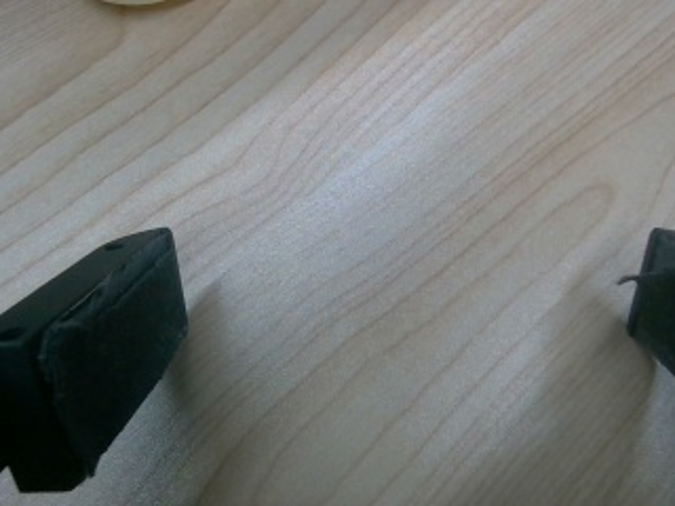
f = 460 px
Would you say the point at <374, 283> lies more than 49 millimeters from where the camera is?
yes

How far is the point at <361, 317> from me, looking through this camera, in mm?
96 millimeters

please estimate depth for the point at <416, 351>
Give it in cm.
9.3 centimeters

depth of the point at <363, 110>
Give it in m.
0.117 meters

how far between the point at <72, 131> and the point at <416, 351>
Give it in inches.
3.9 inches

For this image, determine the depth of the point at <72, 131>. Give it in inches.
4.7 inches

